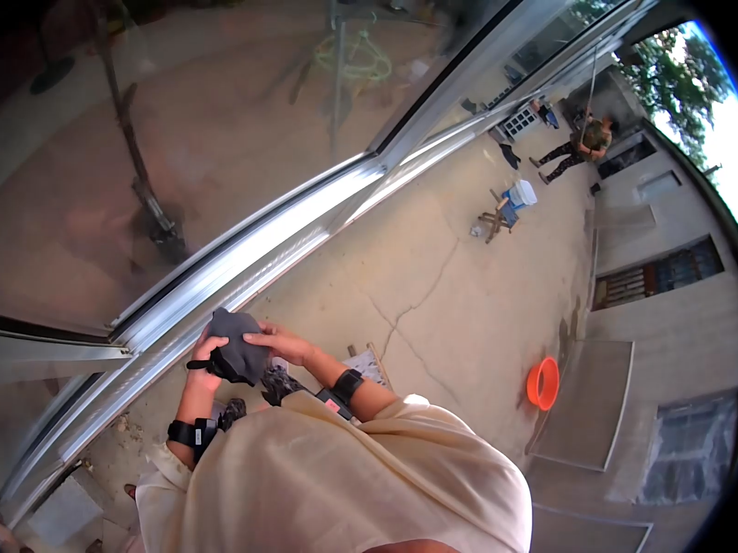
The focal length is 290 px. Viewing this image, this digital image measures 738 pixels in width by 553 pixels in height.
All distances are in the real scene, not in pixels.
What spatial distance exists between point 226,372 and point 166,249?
0.924 m

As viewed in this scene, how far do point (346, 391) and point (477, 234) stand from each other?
2133 mm

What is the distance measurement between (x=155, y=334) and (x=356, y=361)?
864 mm

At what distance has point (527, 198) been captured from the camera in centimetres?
249.4

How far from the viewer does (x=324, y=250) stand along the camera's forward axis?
1.514 meters

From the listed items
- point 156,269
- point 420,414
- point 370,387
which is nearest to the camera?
point 420,414

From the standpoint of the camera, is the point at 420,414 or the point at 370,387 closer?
the point at 420,414

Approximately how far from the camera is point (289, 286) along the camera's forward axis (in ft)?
4.624

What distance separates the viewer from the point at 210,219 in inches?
52.65

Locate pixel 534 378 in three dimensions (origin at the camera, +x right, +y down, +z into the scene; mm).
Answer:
(1522, 905, 2145)

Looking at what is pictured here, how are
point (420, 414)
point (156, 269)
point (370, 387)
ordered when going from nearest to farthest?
1. point (420, 414)
2. point (370, 387)
3. point (156, 269)

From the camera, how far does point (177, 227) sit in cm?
103.9

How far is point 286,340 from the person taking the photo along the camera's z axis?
46.7 centimetres

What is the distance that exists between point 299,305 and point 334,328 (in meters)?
0.217

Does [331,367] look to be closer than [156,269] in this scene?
Yes

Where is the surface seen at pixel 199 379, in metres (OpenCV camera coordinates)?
(-0.268, 0.166, 0.374)

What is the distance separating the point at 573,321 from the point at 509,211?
225.8 cm

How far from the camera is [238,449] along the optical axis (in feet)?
0.855

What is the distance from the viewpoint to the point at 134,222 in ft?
2.593

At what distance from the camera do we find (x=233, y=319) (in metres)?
0.442

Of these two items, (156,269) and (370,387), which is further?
(156,269)

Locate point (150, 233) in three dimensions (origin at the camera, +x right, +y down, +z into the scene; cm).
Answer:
(-87.5, -18.0, 89.1)

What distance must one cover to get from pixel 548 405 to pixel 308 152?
10.484ft
